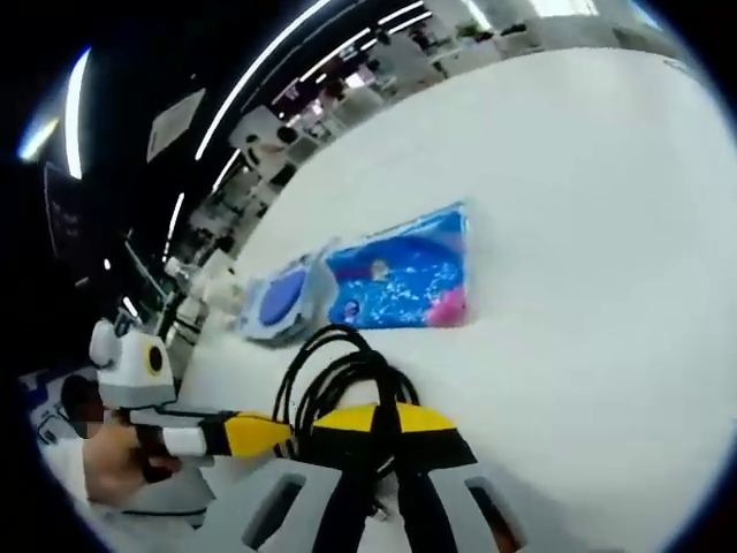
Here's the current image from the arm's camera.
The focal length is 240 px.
[request] Tell me the distance between the spot at (439, 452) and the spot at (502, 220). Use millimeters. Roughly is fine. Number only.
[reply] 164
[request] Is the spot at (502, 220) nearer the camera than the spot at (286, 264), or is it the reverse?
[reply] spot at (502, 220)
[request] In this picture, how far from the camera is the spot at (298, 256)? Use millimeters. Roughly is fine. Number only.
[reply] 368
[request] What's the camera depth reading for the spot at (326, 282)? Use millimeters. Roughly is fine. Number only.
[reply] 252
[request] Is the spot at (439, 452) more in the foreground than the spot at (221, 239)? True or false?
[reply] true
[request] Estimate the camera's range to the spot at (213, 203). Use millimeters. Roughly is fine. Number only.
[reply] 3542
